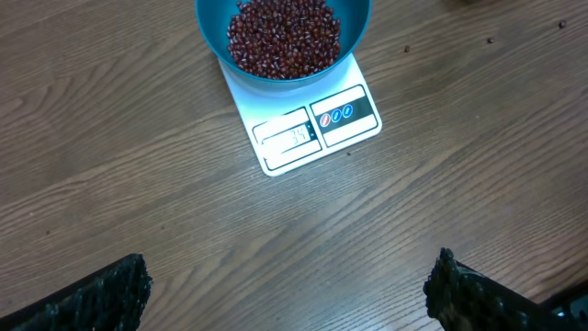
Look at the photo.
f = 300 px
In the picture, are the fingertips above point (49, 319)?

Yes.

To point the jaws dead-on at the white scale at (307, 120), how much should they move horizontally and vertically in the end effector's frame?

The alignment correction needed for the white scale at (307, 120) in gripper coordinates is 1.5 cm to the right and 3.5 cm down.

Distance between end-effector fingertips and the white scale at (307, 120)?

From the fingertips, the distance to the white scale at (307, 120) comes to 27.2 cm.

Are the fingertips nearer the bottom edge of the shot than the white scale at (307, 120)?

Yes.

